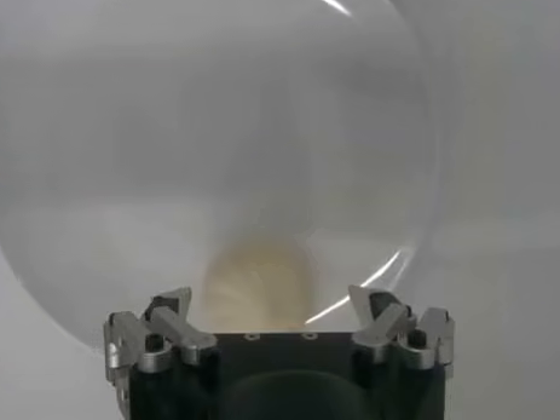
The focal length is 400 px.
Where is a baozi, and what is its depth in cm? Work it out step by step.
Pixel: (257, 283)
Opposite edges: (203, 283), (313, 283)
Span in the image = 313 - 203 = 110 px
Real span ~ 8.1 cm
Depth = focal length * real span / span in the image = 400 * 8.1 / 110 = 29.5 cm
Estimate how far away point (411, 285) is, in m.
0.309
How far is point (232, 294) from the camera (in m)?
0.291
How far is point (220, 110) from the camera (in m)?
0.283
